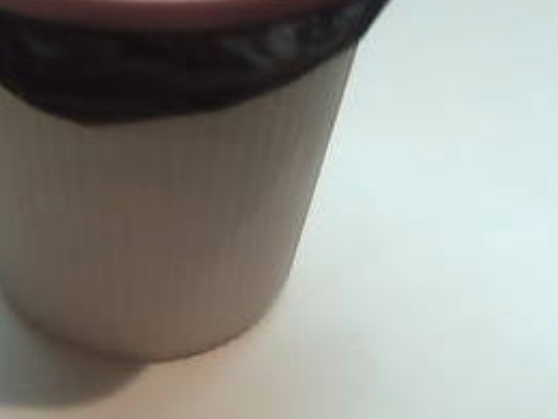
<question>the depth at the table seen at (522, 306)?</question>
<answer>61.1 centimetres</answer>
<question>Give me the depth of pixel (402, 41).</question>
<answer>79.0 centimetres</answer>
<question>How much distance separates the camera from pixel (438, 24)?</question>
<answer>81.1 centimetres</answer>
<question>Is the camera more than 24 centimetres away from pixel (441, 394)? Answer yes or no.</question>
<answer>Yes</answer>
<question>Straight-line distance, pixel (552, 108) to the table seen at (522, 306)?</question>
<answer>19.6 centimetres</answer>
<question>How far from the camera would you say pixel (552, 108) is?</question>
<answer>74.8 centimetres</answer>
